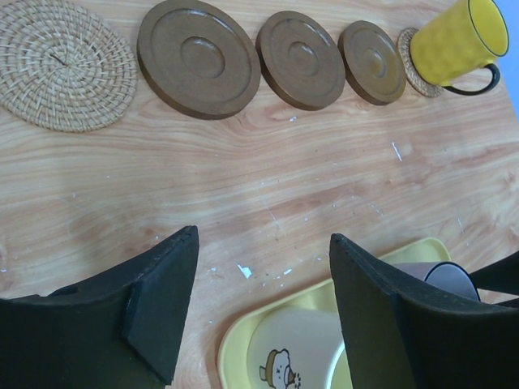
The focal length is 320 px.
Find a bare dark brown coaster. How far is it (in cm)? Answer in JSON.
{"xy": [375, 72], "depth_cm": 39.2}
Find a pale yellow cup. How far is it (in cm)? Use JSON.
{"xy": [464, 40], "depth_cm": 37.9}
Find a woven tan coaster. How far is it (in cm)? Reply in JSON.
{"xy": [69, 68], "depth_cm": 22.4}
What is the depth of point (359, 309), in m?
0.100
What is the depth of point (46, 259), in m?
0.201
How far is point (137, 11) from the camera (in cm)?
26.3
